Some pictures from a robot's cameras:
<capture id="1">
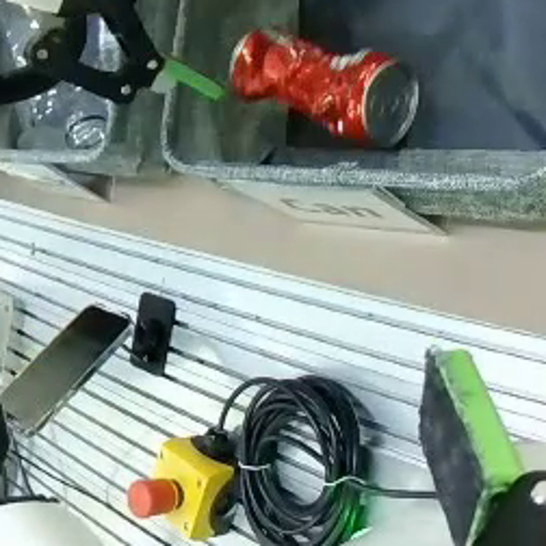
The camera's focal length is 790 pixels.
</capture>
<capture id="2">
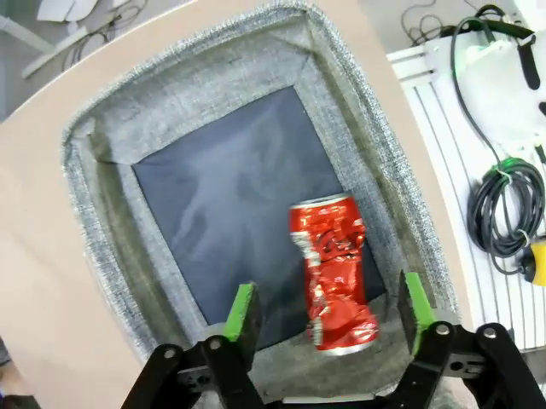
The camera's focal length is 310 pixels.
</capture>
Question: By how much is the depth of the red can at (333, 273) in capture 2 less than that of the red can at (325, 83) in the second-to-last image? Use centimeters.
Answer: 23.8 cm

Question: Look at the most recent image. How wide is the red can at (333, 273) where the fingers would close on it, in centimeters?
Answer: 4.4 cm

